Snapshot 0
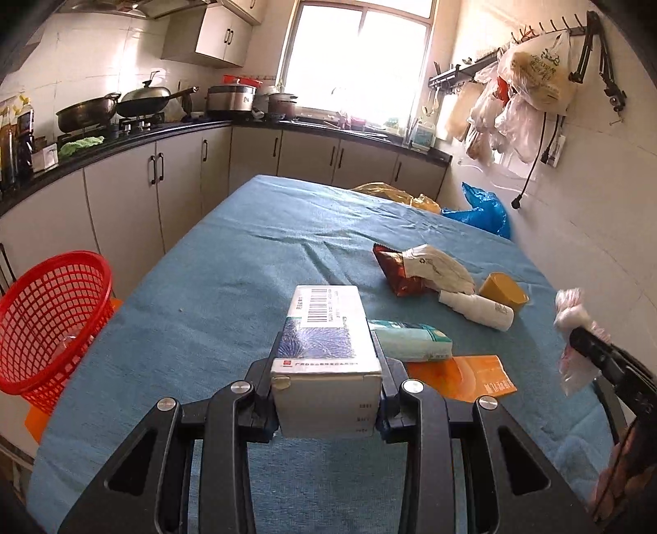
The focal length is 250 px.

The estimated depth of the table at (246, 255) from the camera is 274 mm.
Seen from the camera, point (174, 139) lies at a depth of 884 mm.
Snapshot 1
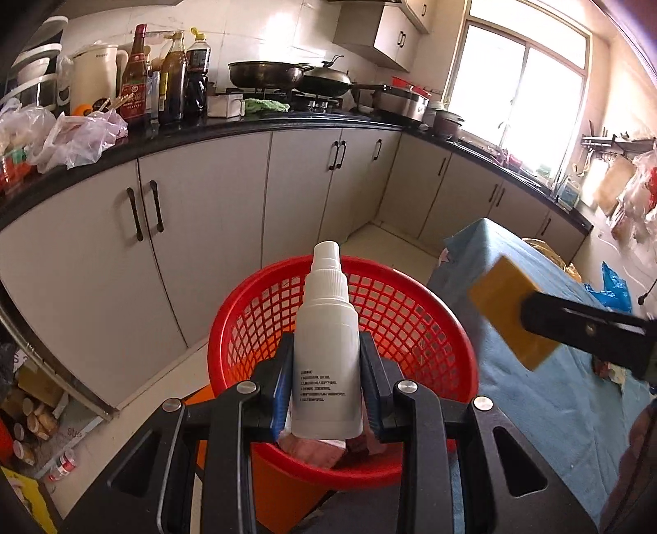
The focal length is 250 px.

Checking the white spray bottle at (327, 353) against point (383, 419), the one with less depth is point (383, 419).
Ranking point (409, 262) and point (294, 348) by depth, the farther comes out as point (409, 262).
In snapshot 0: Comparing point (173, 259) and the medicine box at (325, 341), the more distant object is point (173, 259).
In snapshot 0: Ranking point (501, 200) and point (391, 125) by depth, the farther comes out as point (391, 125).
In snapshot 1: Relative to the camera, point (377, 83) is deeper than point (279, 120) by 1105 mm.
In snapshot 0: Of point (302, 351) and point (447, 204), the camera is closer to point (302, 351).
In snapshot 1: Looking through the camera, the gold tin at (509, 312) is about 98 mm away.
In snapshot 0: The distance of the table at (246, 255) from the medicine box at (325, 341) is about 212 mm.
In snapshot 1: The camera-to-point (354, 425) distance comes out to 87 mm.
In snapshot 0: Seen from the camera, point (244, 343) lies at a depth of 180 mm.
